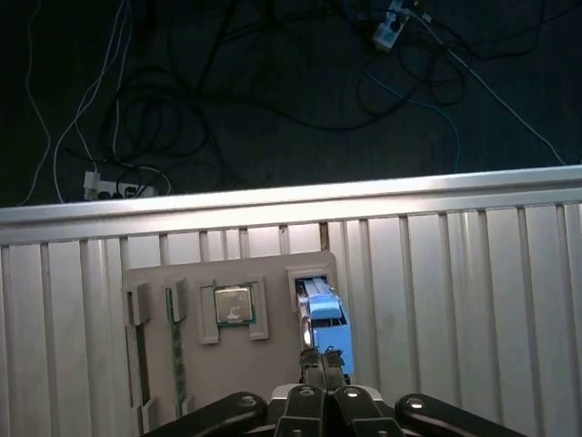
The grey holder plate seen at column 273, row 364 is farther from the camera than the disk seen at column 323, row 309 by 15.0 cm.
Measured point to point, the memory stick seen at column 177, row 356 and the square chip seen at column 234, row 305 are 6.8 cm apart.
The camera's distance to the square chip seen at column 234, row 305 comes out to 33.2 cm.
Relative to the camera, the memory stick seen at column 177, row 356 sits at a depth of 32.6 cm.
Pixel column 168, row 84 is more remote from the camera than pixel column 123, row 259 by 83.8 cm.
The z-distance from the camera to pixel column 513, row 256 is 35.5 cm.
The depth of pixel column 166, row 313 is 33.8 cm.
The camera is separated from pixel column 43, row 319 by 34.9 cm.
